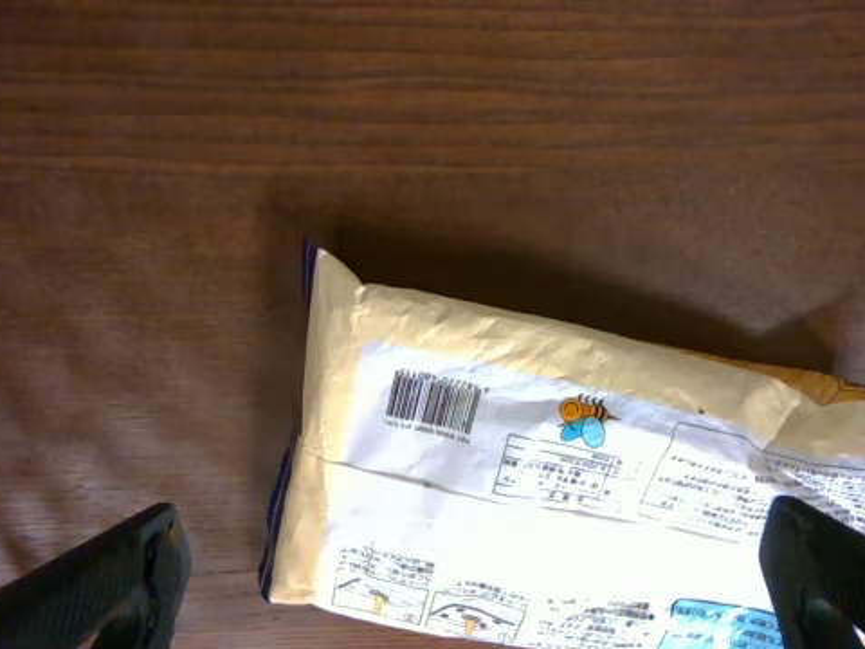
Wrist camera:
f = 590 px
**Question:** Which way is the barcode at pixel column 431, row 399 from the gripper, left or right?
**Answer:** left

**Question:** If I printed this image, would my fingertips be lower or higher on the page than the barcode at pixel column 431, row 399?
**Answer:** lower

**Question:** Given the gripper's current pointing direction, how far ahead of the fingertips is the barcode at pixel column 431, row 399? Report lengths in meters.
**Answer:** approx. 0.069 meters

